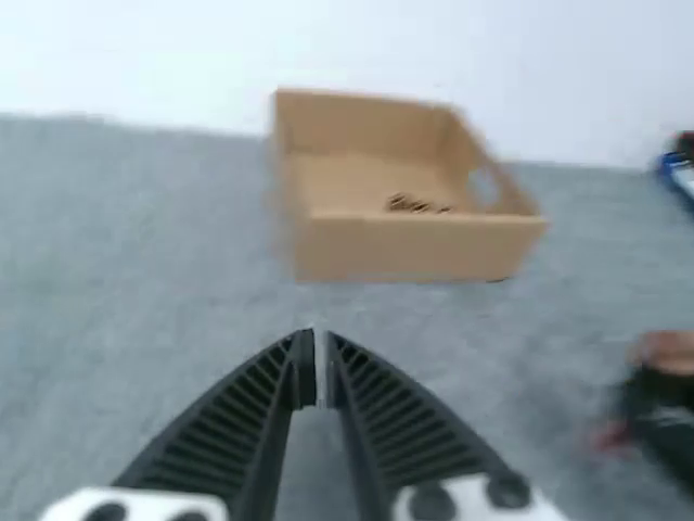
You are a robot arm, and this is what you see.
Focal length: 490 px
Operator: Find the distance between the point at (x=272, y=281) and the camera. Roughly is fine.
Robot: The camera is 36 cm from the point at (x=272, y=281).
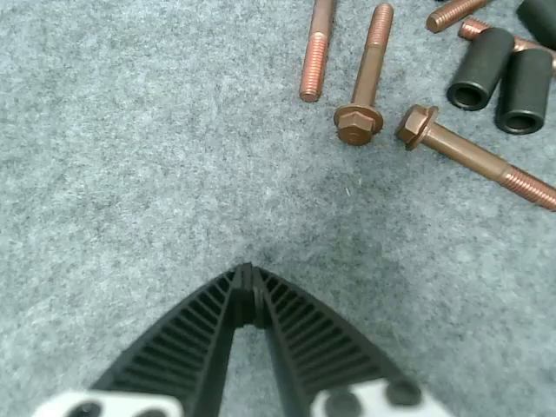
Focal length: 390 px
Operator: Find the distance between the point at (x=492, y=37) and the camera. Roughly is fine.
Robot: The camera is 17 cm from the point at (x=492, y=37).
